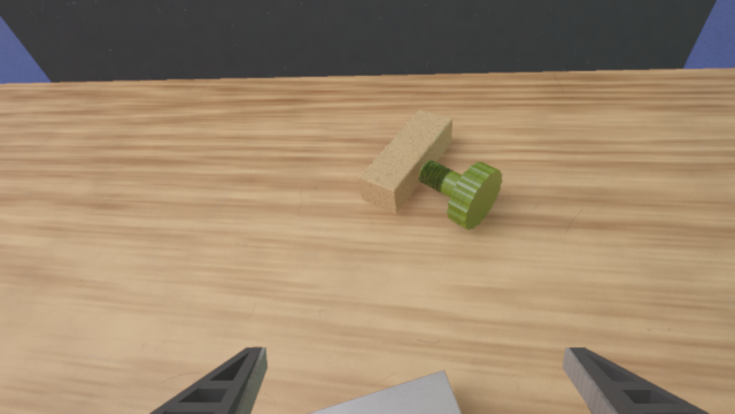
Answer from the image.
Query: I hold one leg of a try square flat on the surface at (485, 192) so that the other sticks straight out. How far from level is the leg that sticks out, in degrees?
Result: 0 degrees
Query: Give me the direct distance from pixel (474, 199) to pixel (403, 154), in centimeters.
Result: 6.2 centimetres
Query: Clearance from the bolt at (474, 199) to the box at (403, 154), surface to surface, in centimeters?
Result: 0.6 centimetres
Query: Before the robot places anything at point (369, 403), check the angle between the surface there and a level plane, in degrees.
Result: 0 degrees
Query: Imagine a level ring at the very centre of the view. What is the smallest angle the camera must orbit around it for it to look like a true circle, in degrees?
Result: 42 degrees
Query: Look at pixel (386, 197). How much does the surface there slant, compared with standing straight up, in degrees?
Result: 0 degrees
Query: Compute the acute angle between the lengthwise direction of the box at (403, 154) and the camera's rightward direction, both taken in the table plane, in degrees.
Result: 56 degrees
